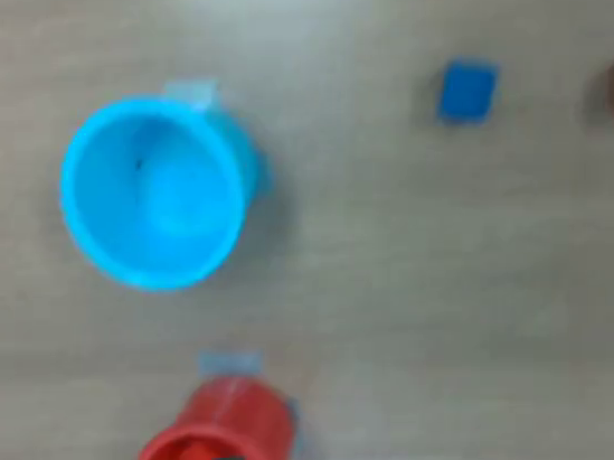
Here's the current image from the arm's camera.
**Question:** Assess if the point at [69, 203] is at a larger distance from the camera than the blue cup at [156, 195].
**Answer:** No.

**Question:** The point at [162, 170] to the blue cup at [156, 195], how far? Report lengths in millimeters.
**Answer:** 17 millimeters.

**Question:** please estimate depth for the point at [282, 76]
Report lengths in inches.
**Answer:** 15.7 inches.

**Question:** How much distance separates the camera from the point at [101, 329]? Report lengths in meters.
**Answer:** 0.471 meters.

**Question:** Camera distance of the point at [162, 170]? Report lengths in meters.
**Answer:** 0.424 meters.

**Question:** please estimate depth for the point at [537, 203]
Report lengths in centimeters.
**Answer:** 40.1 centimeters.

